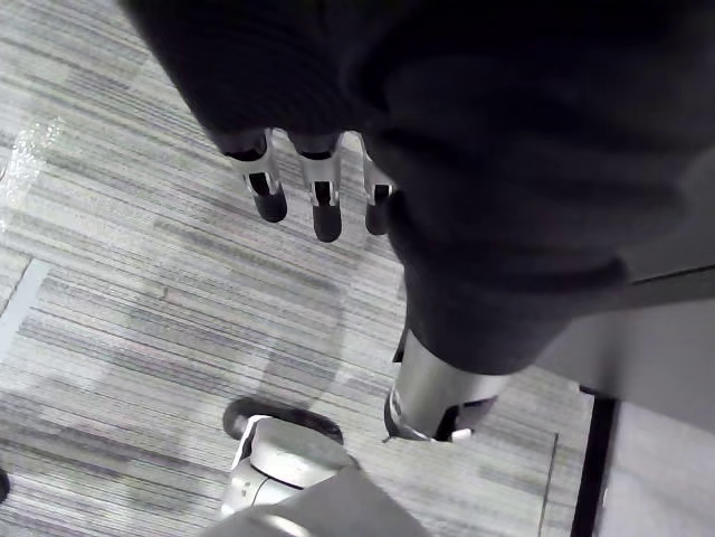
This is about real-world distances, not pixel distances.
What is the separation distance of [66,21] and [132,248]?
408mm

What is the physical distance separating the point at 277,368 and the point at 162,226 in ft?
0.974

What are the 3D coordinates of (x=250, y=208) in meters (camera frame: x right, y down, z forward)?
(-0.201, -0.128, 0.590)

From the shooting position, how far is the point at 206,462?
52.2cm

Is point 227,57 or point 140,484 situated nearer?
point 227,57

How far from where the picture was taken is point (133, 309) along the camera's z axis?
0.529 m

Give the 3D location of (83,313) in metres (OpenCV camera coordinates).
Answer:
(-0.424, 0.046, 0.513)

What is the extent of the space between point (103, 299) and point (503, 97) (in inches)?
25.04

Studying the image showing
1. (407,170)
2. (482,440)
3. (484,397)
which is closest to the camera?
(407,170)

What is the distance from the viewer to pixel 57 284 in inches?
20.07

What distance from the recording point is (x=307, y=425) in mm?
559

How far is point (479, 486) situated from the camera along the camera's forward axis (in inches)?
24.08

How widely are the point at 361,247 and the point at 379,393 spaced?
26.0 cm

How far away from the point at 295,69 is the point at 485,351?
0.246 ft

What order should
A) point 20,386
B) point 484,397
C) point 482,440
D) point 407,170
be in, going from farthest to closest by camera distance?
point 482,440 → point 20,386 → point 484,397 → point 407,170

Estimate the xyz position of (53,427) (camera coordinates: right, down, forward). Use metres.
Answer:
(-0.447, 0.206, 0.486)

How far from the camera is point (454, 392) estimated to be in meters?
0.102

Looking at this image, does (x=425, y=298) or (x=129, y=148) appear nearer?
(x=425, y=298)

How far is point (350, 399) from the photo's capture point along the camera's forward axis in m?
0.581

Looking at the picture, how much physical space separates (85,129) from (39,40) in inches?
6.82

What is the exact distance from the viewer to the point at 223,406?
538 mm

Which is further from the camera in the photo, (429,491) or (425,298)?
(429,491)

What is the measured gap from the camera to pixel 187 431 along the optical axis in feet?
1.715
